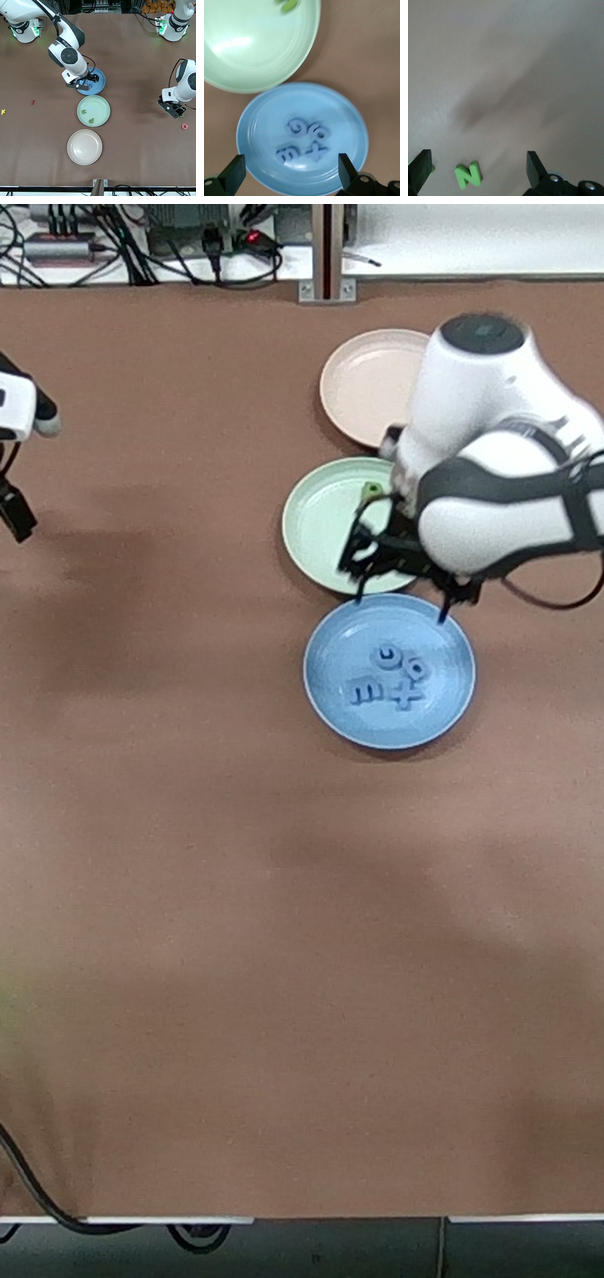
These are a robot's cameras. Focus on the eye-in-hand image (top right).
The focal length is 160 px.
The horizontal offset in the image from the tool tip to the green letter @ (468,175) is 17 mm left.
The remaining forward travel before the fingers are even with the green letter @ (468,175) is 43 mm.
